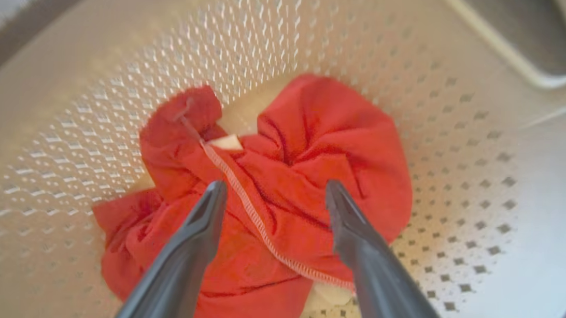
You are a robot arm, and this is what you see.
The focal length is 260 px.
quick check: the spot at 254,272 or the spot at 39,24 closer to cam? Format: JSON
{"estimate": "spot at 254,272"}
Which one is less deep in the scene, the spot at 348,161 or the spot at 262,93? Format: JSON
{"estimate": "spot at 348,161"}
how far is the spot at 39,24 from the spot at 344,124 in real life
I need it in centimeters. Format: JSON
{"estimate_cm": 36.6}
The spot at 153,87 is how far from the camera, in centimeters? Format: JSON
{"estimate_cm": 17.5}
Any idea how far the spot at 153,87 is from the spot at 348,161, in centimeters? Format: JSON
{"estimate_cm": 14.5}
